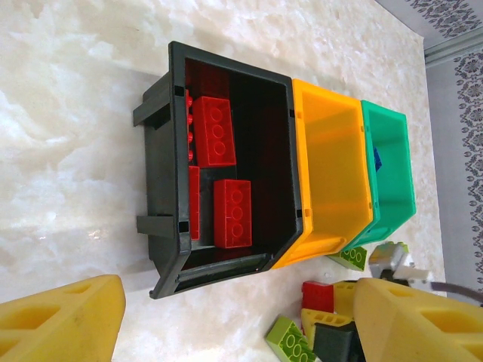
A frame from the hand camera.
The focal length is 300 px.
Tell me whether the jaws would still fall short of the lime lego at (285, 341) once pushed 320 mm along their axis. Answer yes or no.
no
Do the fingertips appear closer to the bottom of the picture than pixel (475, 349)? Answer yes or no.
no
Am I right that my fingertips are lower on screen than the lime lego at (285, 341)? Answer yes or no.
no
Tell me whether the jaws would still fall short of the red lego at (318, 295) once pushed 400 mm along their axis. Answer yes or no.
no
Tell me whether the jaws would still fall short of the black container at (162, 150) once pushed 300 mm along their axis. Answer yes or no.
no
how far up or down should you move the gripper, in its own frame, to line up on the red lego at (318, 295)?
down: 20.3 cm
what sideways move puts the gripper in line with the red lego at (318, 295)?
right: 9.6 cm
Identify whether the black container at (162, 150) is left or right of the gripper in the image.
left
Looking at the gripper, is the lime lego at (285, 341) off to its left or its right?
right
